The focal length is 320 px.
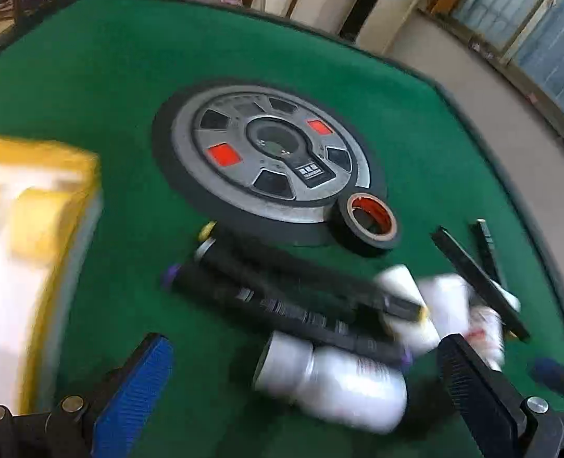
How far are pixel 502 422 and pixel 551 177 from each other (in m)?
1.268

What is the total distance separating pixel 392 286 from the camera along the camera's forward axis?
0.197 metres

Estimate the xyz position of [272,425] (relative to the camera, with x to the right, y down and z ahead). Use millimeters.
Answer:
(-7, 106, 151)

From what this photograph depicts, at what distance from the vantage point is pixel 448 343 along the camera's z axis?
0.093m

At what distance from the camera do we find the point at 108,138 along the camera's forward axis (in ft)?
0.766

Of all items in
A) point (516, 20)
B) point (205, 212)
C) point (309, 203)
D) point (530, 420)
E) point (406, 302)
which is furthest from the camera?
point (516, 20)

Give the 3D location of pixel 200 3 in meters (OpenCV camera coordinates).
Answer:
(-0.167, -0.441, 0.501)

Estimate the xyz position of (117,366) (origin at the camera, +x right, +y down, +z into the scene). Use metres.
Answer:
(-0.088, 0.071, 0.143)

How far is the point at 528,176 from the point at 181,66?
124.8cm

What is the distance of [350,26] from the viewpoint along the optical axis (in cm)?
161.9

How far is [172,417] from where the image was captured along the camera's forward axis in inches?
5.40

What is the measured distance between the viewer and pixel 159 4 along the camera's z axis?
45.6 cm

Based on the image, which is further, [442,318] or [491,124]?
[491,124]

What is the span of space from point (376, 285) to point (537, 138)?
125.8cm

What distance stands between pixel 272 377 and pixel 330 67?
1.549ft

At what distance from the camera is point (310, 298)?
0.194m

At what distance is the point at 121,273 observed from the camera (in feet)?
0.573

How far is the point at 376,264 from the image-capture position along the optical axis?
24.7cm

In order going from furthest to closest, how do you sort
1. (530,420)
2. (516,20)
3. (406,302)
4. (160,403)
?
(516,20), (406,302), (160,403), (530,420)

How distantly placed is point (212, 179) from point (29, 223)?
0.458 ft

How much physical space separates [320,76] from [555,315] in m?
0.477

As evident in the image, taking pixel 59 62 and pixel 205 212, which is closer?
pixel 205 212

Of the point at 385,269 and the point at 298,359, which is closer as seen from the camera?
the point at 298,359
